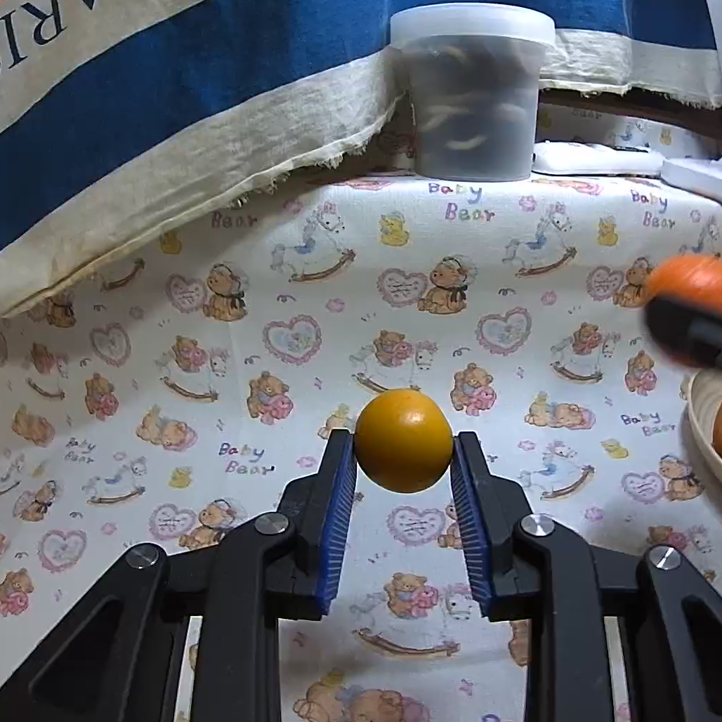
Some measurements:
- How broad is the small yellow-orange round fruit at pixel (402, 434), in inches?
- about 1.0 in
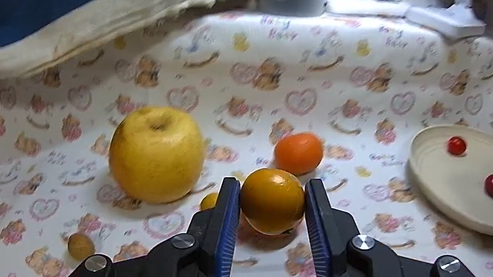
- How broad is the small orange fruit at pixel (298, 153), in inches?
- about 1.9 in
